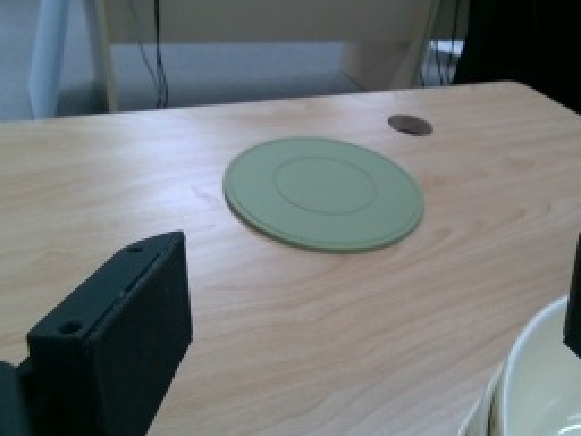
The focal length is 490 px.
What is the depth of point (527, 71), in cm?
141.9
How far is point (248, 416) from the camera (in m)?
0.238
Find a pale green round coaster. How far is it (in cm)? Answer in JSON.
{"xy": [321, 191], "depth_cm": 39.2}
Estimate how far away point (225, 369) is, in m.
0.257
